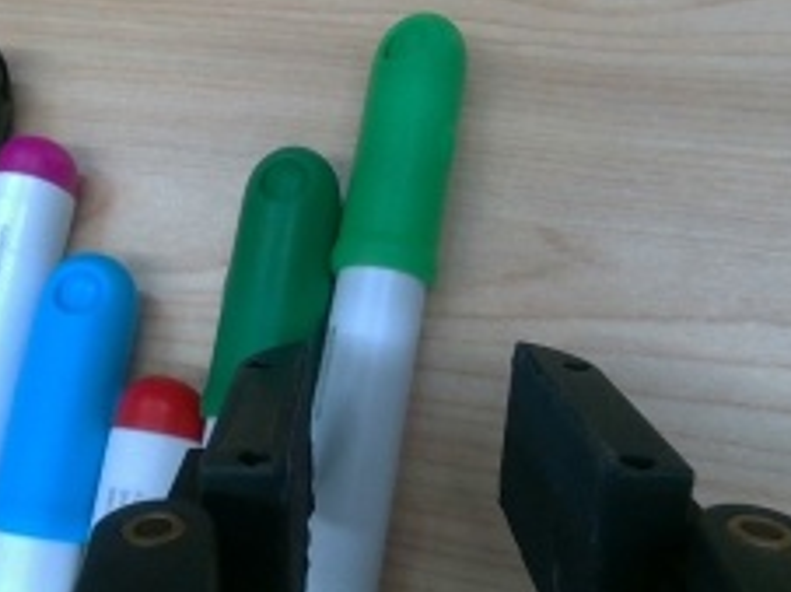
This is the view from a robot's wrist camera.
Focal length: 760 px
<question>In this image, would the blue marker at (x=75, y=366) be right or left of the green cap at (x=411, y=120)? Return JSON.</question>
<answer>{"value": "left"}</answer>
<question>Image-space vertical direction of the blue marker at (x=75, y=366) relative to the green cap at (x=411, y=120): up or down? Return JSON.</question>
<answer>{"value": "down"}</answer>
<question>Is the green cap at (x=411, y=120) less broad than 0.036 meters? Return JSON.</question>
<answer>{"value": true}</answer>
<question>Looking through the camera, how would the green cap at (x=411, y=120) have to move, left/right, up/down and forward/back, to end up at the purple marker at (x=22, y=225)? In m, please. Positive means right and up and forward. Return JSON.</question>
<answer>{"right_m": -0.066, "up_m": -0.015, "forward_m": 0.010}</answer>
